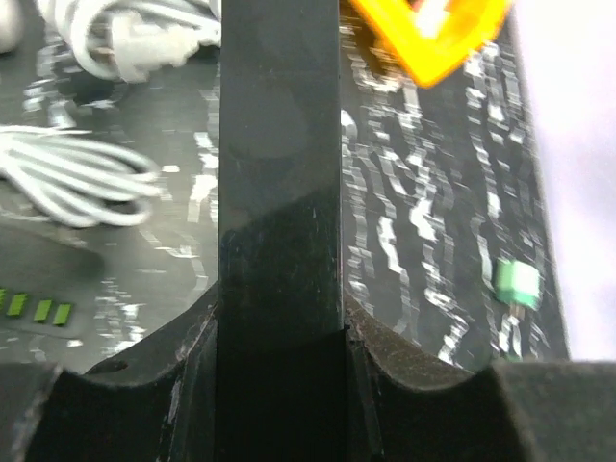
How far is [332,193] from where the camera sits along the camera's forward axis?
10.2cm

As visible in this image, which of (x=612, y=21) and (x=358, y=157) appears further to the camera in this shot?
(x=612, y=21)

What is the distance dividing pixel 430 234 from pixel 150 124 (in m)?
0.288

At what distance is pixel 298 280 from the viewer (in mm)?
99

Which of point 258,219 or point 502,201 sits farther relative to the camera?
point 502,201

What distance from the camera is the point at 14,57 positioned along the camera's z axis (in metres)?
0.234

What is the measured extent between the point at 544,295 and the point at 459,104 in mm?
278

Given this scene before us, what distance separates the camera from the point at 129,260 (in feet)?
0.869

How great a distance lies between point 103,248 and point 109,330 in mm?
52

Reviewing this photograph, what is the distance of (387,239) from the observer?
396 mm

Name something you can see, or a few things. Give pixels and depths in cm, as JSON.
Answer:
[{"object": "black bar", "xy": [278, 144], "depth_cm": 10.1}]

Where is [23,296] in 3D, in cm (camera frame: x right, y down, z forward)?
(-14.5, 3.4, 20.4)

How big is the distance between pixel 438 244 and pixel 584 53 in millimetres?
330

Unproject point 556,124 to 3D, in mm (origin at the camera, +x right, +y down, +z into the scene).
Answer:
(331, -142, 567)

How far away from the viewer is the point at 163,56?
20.8 cm

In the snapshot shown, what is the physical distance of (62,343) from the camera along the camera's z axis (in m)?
0.240

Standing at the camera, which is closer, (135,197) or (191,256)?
(135,197)

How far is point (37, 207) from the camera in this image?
23.6 centimetres
